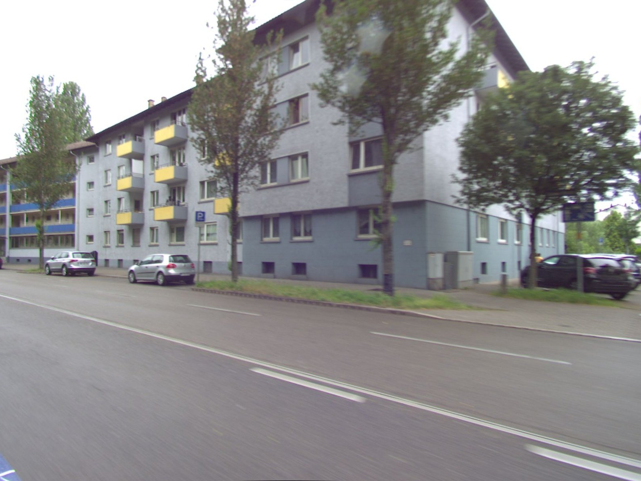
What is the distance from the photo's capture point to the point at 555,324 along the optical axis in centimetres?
927

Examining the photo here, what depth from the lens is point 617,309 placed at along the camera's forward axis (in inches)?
456

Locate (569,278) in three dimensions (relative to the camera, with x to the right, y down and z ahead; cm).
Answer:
(765, 113, 1297)

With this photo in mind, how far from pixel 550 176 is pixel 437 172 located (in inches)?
159

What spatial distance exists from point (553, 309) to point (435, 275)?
4318 millimetres

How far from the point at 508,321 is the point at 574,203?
8111 mm

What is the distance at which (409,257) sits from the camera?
618 inches

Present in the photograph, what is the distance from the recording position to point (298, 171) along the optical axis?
19.2m

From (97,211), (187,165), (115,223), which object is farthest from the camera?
(97,211)

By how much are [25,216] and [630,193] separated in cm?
5354

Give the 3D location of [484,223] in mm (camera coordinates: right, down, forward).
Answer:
(8496, -891, 21471)

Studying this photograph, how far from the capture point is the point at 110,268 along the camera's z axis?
3393 cm

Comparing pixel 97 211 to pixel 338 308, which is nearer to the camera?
pixel 338 308

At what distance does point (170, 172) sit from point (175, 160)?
195 cm

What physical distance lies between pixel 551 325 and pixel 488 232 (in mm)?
12934

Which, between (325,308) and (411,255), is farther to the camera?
(411,255)

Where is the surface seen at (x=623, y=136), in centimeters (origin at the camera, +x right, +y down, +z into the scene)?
(872, -291, 1222)

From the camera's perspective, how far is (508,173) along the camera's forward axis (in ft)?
49.8

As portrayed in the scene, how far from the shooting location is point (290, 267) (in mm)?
19505

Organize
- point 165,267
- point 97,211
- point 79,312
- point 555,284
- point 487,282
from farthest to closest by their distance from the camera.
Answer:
point 97,211 > point 487,282 > point 165,267 > point 555,284 > point 79,312

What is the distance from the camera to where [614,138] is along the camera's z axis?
39.7 feet

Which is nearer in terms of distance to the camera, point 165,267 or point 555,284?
point 555,284

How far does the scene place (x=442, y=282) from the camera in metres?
15.5
